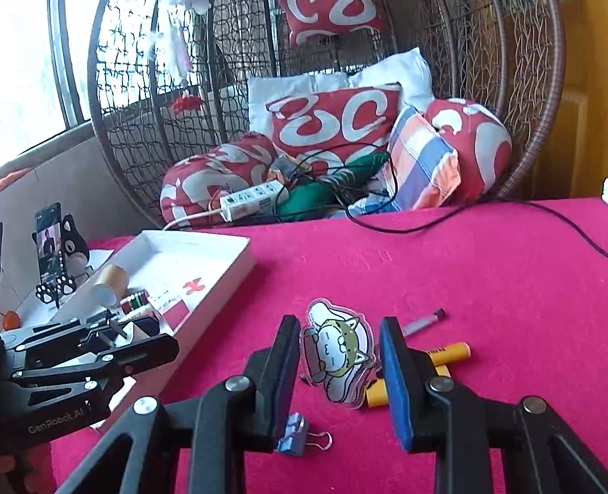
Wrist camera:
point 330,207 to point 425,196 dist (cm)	20
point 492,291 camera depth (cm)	28
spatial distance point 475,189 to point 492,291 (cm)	18
